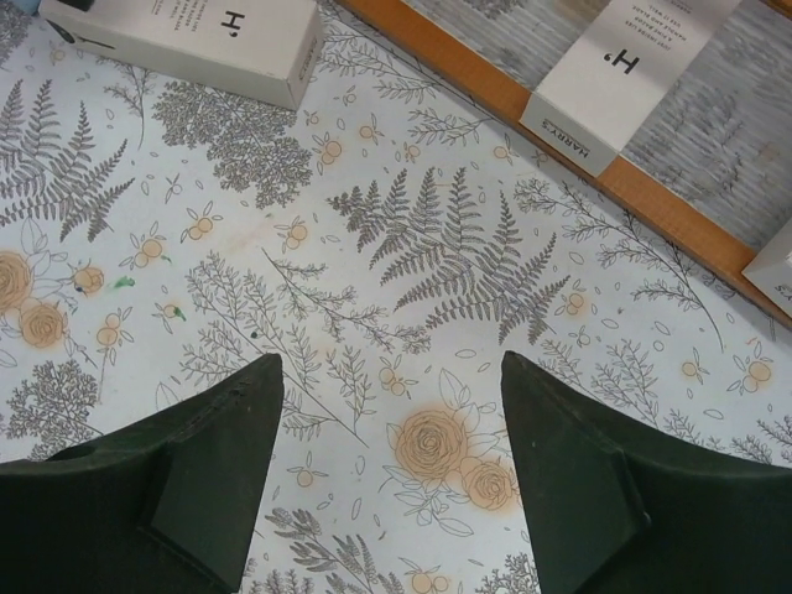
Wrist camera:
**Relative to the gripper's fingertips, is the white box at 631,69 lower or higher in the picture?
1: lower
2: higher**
2: higher

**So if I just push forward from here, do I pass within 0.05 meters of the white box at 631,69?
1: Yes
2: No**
2: No

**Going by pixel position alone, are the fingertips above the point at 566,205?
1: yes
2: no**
2: no

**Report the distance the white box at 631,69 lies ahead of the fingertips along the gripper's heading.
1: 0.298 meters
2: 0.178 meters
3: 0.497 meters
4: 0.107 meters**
2: 0.178 meters

